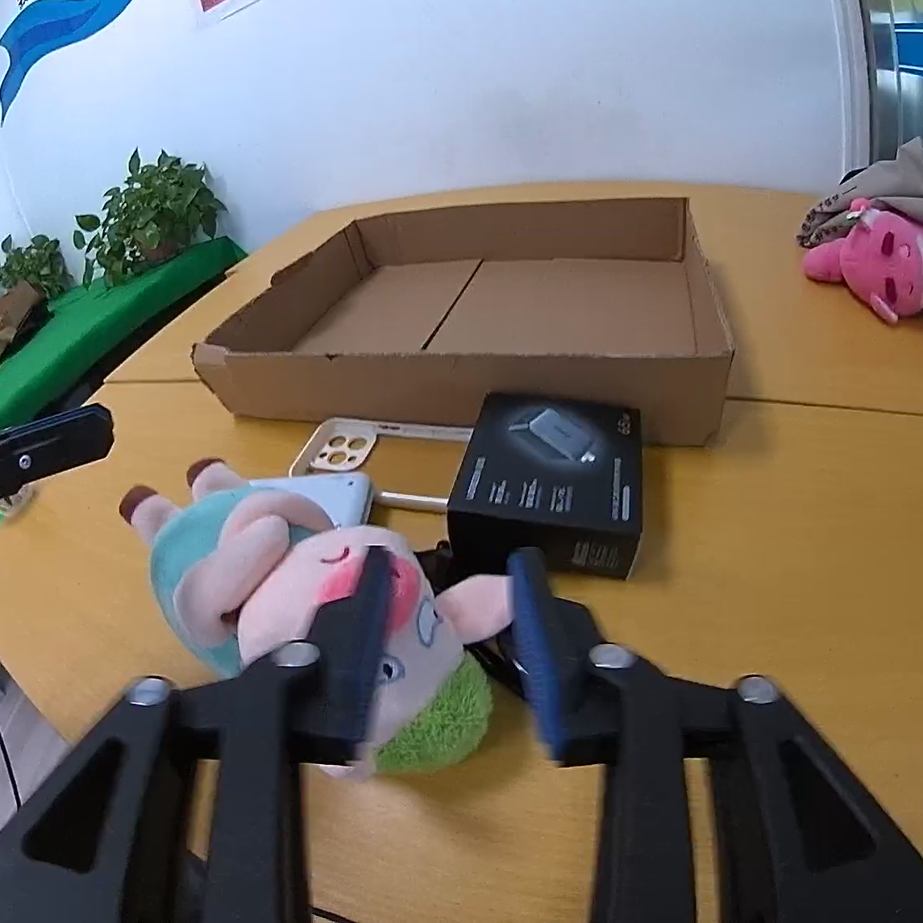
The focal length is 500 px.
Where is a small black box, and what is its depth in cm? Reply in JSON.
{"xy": [551, 473], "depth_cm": 26.0}
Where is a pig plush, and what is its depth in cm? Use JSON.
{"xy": [247, 564], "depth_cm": 18.3}
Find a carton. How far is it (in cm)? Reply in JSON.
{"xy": [417, 313], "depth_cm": 53.8}
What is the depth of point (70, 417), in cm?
15.5
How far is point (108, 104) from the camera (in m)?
1.092
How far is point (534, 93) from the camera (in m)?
0.865
